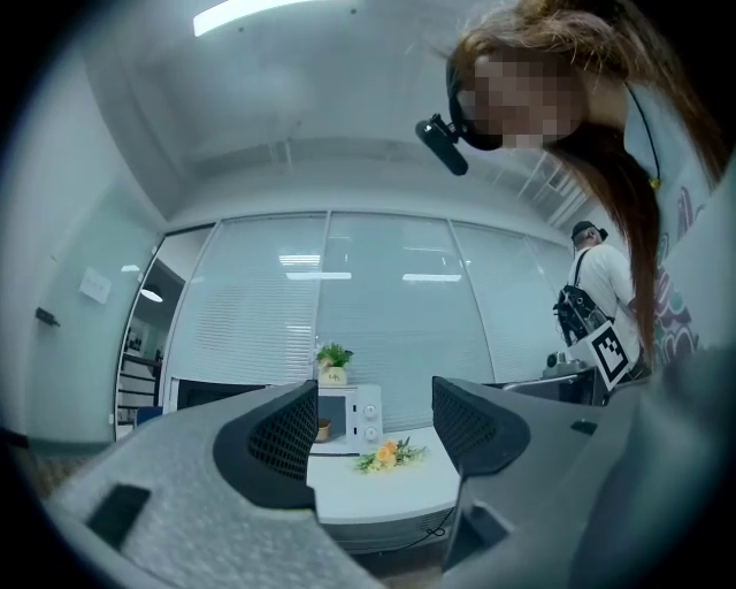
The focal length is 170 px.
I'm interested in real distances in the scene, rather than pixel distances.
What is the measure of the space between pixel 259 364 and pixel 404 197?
180.4 centimetres

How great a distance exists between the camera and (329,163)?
5.805ft

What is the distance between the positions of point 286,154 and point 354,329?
73.77 inches

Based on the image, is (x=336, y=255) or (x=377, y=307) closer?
(x=377, y=307)

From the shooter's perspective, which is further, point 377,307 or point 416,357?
point 377,307

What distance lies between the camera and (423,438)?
0.61 meters

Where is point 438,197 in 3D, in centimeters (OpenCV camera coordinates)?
(68.5, -104.9, 165.4)

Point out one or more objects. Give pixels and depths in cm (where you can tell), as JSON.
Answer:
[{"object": "small brownish container", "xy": [322, 430]}, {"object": "potted plant", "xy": [335, 359], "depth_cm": 70.2}, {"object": "white microwave", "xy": [349, 415], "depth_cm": 52.4}]

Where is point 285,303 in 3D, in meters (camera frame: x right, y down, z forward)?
(-0.547, 0.051, 0.996)

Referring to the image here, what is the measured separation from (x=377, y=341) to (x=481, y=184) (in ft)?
8.48

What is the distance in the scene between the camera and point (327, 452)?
0.46 metres

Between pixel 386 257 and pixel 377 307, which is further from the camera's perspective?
pixel 386 257

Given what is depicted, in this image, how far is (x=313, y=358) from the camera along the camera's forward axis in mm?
865

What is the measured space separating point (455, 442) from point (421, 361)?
0.93 meters

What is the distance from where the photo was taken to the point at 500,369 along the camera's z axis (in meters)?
0.92

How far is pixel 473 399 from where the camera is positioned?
0.06 meters

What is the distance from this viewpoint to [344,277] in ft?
3.64

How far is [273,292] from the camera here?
40.07 inches
